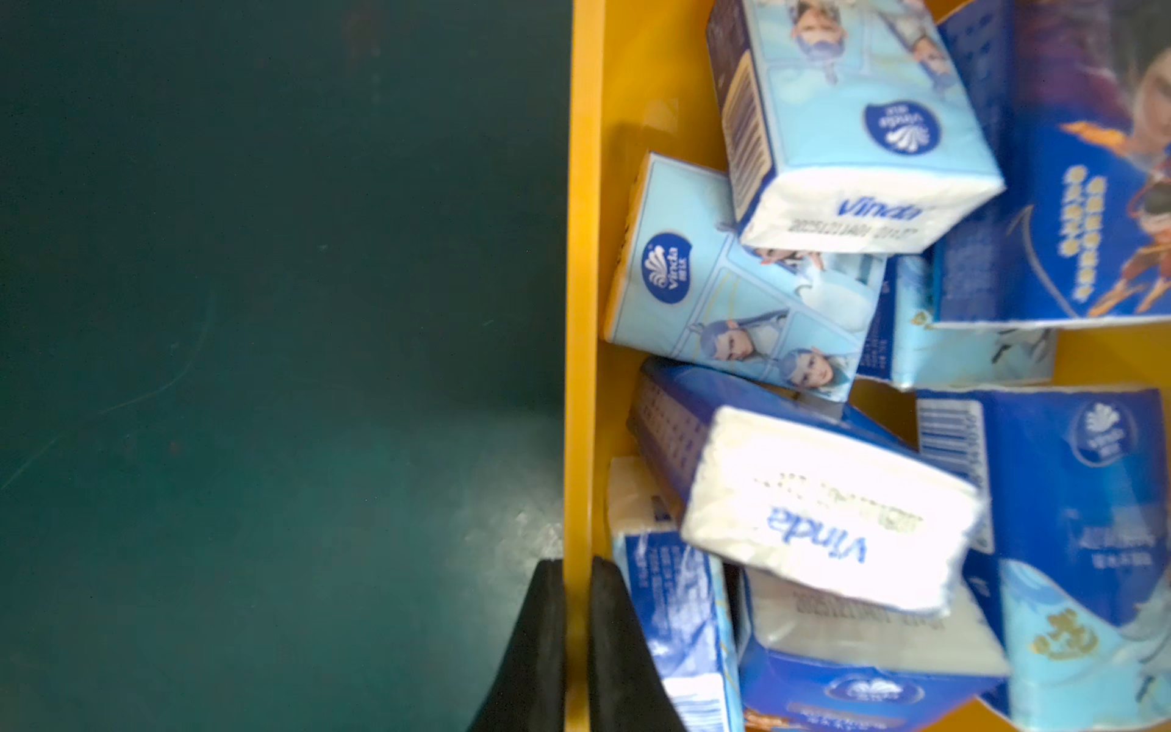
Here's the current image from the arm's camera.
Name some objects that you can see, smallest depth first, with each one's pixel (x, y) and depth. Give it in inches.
blue tissue pack: [756, 477]; 2.9 in
blue tissue pack: [810, 659]; 3.4 in
blue tissue pack: [848, 125]; 3.5 in
blue tissue pack: [677, 590]; 3.6 in
blue tissue pack: [685, 287]; 4.3 in
blue tissue pack: [904, 349]; 4.5 in

